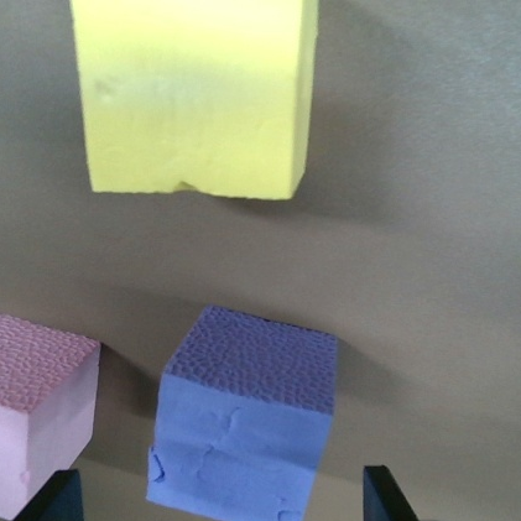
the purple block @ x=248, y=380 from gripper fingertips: 33 mm
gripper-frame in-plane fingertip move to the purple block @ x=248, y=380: right: 8 mm, then up: 31 mm
